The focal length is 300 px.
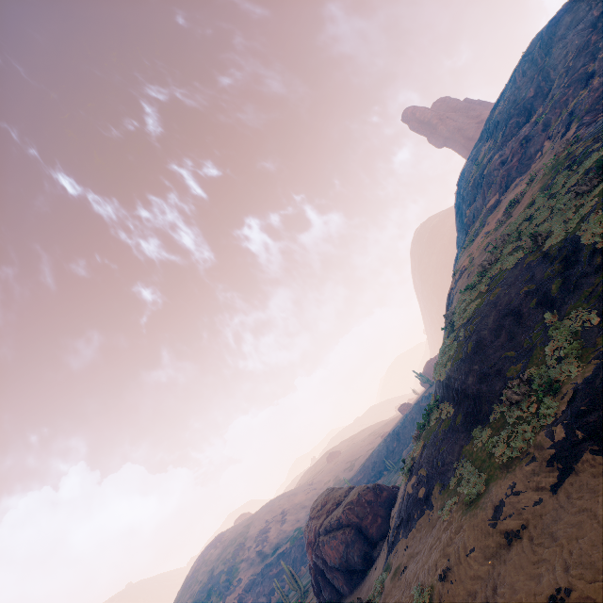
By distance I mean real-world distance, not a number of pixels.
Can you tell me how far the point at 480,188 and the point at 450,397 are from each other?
35364mm

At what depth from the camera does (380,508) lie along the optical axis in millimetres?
18328

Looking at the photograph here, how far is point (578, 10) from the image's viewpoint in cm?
3328

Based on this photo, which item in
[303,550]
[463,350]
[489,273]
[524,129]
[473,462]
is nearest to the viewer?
[473,462]

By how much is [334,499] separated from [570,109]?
126 feet

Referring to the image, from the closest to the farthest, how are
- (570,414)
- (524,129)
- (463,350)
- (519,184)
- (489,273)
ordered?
(570,414)
(463,350)
(489,273)
(519,184)
(524,129)

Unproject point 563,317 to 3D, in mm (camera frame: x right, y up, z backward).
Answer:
(9478, -562, -10891)

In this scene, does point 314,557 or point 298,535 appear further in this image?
point 298,535

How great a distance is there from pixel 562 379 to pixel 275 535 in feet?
245

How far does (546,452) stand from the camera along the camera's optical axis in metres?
8.36

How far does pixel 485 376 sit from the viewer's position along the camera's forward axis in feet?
42.6

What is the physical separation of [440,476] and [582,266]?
10116 mm

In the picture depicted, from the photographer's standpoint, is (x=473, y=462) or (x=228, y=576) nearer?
(x=473, y=462)

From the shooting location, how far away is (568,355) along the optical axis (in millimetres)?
9594

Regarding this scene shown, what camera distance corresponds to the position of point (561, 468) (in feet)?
25.9

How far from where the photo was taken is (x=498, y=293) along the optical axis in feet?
49.1

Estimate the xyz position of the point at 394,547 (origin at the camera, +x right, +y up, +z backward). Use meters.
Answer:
(4.34, -11.51, -14.09)

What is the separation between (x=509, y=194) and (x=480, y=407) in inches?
1024

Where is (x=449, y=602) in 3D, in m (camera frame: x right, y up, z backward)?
(3.87, -7.85, -7.86)

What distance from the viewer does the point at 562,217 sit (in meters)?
14.2

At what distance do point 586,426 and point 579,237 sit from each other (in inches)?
317

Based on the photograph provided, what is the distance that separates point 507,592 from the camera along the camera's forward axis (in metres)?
6.64

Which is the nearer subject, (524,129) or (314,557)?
(314,557)
